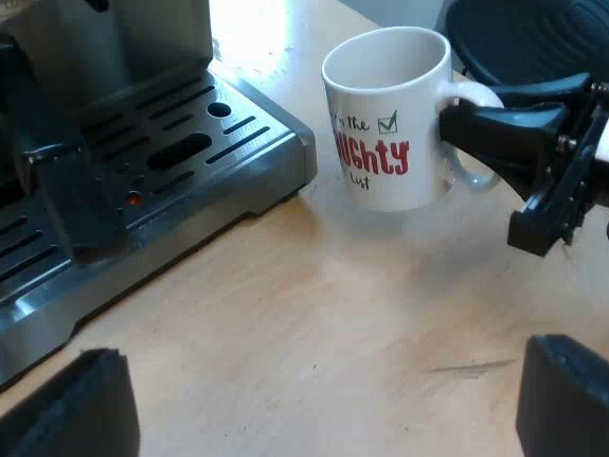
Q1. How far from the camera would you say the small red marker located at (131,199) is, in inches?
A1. 17.0

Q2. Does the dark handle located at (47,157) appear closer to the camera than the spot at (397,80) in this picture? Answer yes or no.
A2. yes

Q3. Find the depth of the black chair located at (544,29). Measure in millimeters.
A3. 1170

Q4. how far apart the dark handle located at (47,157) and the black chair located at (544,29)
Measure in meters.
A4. 1.112

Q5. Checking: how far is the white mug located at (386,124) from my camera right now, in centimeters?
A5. 38.2

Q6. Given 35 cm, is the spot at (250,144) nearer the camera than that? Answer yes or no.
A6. no

